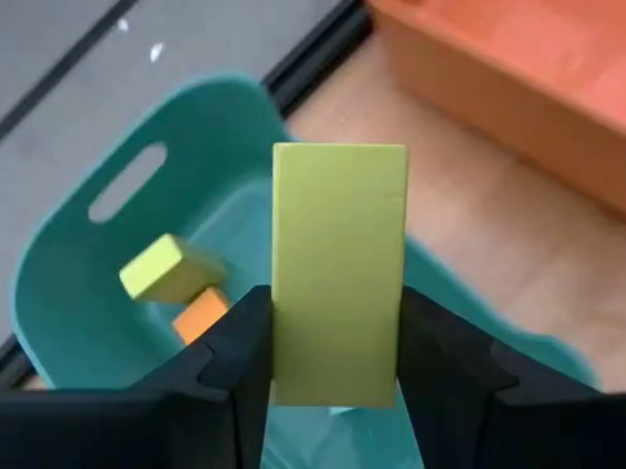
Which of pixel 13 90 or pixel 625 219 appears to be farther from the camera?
pixel 13 90

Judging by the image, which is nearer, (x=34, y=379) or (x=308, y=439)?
(x=308, y=439)

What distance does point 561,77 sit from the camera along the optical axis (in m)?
0.230

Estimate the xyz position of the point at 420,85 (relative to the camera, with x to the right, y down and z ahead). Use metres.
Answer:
(0.057, -0.079, 0.227)

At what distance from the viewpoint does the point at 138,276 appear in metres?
0.179

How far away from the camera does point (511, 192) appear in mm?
225

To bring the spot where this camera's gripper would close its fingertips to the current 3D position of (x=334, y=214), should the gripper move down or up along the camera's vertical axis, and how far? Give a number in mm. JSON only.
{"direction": "up", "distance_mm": 25}

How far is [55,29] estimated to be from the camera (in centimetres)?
135.0

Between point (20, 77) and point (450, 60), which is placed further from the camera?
point (20, 77)

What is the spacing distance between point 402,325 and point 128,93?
1.353 m

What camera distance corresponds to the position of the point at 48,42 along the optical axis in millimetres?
1341

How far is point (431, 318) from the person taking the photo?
0.280ft

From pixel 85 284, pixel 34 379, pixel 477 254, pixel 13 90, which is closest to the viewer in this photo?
pixel 85 284

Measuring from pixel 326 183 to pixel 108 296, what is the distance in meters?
0.166

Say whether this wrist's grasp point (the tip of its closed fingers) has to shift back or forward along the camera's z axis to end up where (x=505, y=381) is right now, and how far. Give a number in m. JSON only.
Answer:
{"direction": "back", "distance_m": 0.048}

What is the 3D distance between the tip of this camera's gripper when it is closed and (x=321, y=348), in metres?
0.013

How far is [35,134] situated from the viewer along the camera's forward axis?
1.260m

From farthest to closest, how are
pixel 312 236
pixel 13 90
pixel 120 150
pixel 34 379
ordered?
pixel 13 90 > pixel 34 379 > pixel 120 150 > pixel 312 236

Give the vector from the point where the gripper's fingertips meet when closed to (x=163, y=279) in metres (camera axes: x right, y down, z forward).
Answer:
(-0.071, 0.000, 0.074)

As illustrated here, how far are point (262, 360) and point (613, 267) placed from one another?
20.1cm

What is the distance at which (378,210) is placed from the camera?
0.096 m

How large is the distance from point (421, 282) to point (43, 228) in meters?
0.170

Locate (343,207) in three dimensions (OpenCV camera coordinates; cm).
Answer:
(0.7, -0.6, 9.6)

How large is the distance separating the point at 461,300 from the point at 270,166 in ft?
0.404

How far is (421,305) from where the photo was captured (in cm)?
9.2

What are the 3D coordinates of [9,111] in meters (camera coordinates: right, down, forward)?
(-0.965, -0.393, 1.289)
